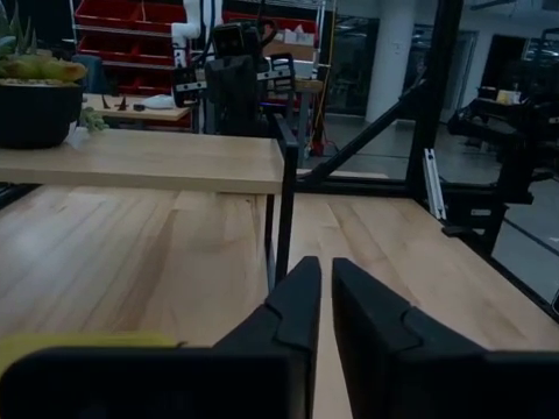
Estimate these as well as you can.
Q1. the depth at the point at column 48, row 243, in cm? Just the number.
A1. 49.0

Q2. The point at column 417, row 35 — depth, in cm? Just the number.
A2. 358.2

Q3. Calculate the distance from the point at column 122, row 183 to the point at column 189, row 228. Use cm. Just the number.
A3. 25.8

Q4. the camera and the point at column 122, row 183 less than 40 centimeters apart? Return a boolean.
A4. true

